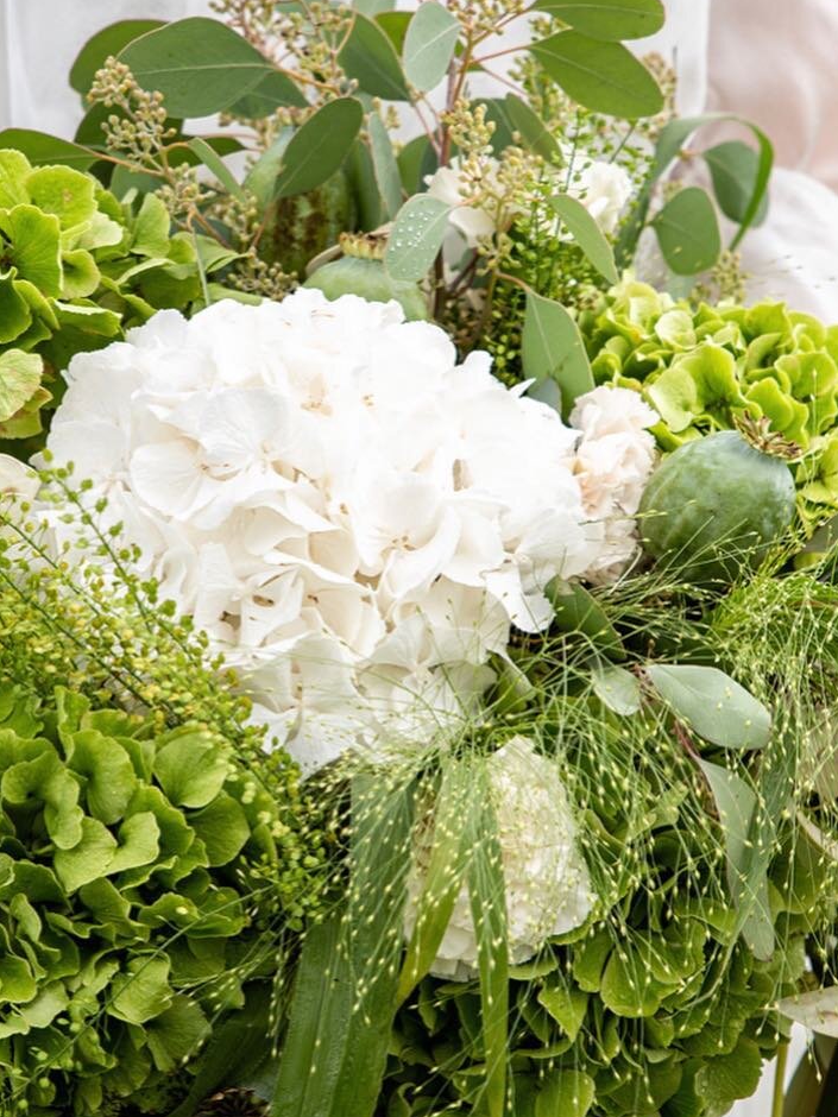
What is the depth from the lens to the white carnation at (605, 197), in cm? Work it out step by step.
Edges: (626, 169), (596, 223)
True size across the line of sight: about 2.0 cm
Apparent size = sqrt((626 - 596)^2 + (223 - 169)^2) = 62 px
Focal length: about 4620 px
Depth = focal length * true size / apparent size = 4620 * 2.0 / 62 = 149.0 cm
